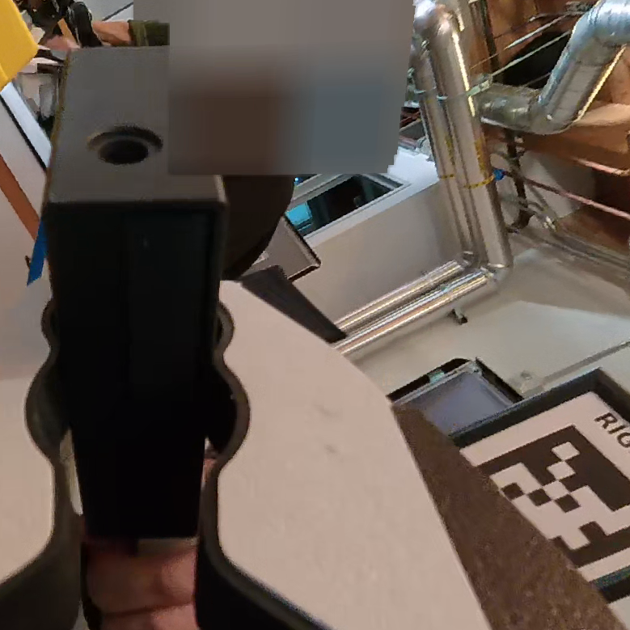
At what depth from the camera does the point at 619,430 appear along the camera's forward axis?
2.784 ft

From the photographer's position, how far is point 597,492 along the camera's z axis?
31.51 inches

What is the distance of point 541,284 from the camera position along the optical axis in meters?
4.40

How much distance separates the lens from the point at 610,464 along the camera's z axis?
82.2cm

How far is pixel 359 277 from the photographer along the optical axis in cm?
449.5

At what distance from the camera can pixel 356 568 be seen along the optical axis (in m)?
0.07

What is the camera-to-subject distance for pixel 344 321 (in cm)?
431.2
